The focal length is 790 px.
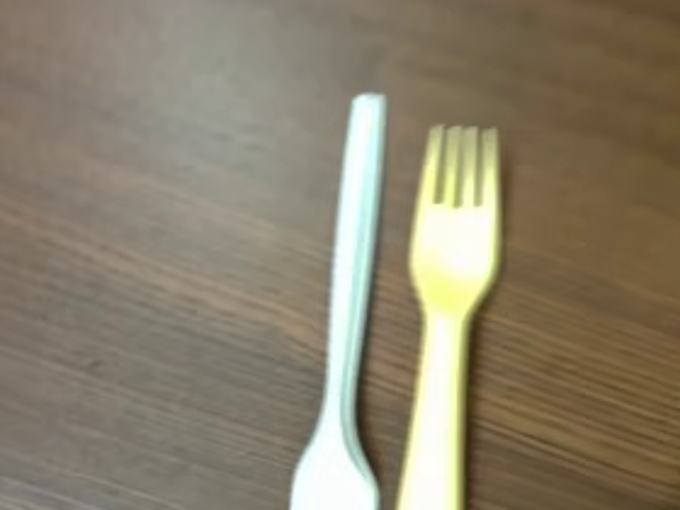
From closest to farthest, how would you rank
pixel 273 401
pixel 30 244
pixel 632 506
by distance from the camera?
pixel 632 506, pixel 273 401, pixel 30 244

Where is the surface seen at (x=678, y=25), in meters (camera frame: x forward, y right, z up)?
(0.236, 0.106, 0.073)

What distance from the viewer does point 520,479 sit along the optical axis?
241 mm

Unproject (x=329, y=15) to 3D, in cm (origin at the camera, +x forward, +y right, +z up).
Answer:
(26.2, -0.2, 7.6)

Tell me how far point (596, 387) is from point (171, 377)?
13.6cm

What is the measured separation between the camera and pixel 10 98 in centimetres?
28.6

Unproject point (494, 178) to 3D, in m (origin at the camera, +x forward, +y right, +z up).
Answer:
(0.245, 0.049, 0.024)

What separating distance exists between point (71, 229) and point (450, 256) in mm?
124

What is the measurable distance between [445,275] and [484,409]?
0.044m

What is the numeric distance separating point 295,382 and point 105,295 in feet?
0.223

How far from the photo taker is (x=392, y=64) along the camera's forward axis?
0.842 ft

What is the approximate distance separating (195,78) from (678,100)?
0.508 ft

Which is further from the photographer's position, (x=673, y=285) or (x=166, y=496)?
(x=166, y=496)

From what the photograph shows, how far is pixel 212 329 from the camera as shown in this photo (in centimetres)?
26.7

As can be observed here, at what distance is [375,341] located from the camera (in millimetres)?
254

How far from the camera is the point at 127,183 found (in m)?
0.275

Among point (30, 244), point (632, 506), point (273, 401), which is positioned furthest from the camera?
point (30, 244)

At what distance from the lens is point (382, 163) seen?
255mm

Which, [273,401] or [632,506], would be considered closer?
[632,506]

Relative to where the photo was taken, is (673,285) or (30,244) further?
(30,244)

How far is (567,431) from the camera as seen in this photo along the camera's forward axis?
0.238m

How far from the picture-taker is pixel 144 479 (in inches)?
10.62

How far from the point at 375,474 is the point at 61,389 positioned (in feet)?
0.347
